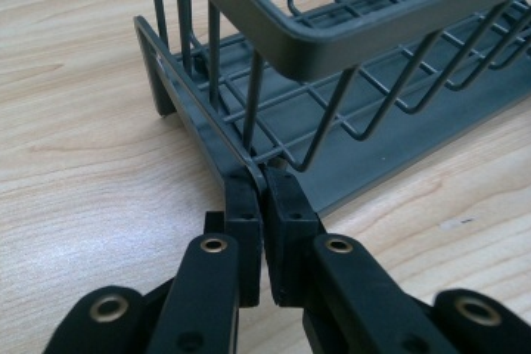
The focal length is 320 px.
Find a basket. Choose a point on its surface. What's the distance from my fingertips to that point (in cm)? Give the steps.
Where the fingertips would meet: at (254, 195), depth ≈ 11.2 cm
Basket: at (286, 106), depth ≈ 16.4 cm
Ahead = object depth − fingertip depth = 16.4 − 11.2 = 5.2 cm
Right of the fingertips ≈ 2.2 cm
Down from the fingertips ≈ -4.2 cm
Straight-line distance = √(ahead² + right² + down²) = √(5.2² + 2.2² + (-4.2)²) = 7.0 cm
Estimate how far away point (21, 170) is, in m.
0.154
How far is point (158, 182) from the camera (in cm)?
15.5
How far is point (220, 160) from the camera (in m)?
0.119
